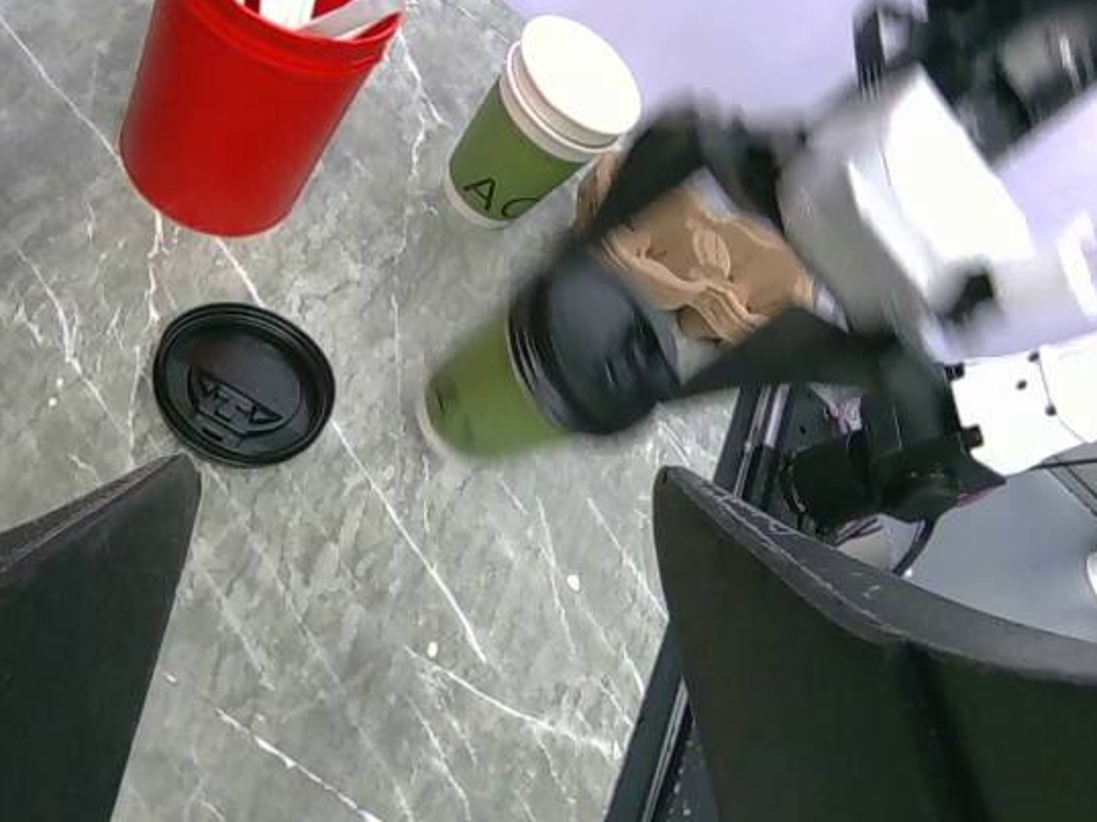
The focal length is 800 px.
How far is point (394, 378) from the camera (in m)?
0.481
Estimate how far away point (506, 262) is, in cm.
57.0
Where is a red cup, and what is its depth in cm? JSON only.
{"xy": [239, 100], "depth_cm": 37.2}
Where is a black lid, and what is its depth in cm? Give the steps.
Pixel: (243, 386)
Edges: (153, 385), (333, 385)
Size in pixels = 333 - 153 = 180 px
True size ≈ 9.2 cm
Depth = focal length × true size / size in pixels = 800 × 9.2 / 180 = 40.9 cm
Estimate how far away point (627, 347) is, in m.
0.362
